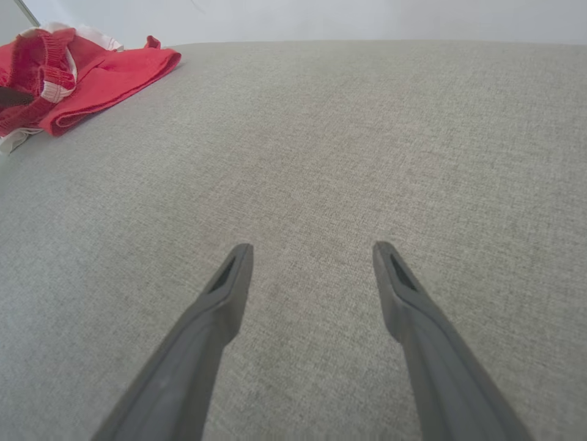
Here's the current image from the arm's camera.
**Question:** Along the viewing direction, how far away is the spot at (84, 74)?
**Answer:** 379 millimeters.

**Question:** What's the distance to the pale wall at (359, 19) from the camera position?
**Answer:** It's about 460 millimeters away.

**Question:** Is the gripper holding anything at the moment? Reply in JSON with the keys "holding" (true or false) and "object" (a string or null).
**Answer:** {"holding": false, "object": null}

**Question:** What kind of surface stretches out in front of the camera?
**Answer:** A plain grey-beige fabric-like surface

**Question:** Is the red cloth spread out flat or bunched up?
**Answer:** Partly bunched up

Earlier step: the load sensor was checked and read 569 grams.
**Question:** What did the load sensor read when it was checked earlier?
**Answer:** 569 grams

